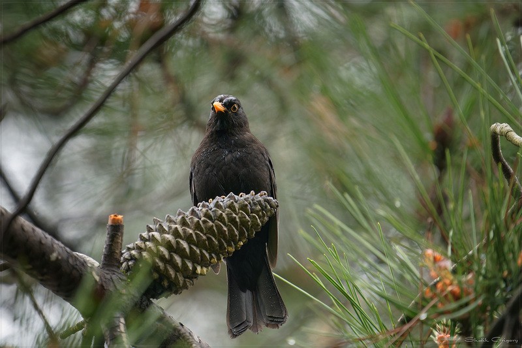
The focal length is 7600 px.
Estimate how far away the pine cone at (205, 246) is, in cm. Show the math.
Edge pixels: (141, 292), (266, 194)
Physical span ~ 13.2 cm
Apparent span = sqrt((266 - 141)**2 + (292 - 194)**2) = 159 px
Depth = focal length * physical span / apparent span = 7600 * 13.2 / 159 = 630.9 cm
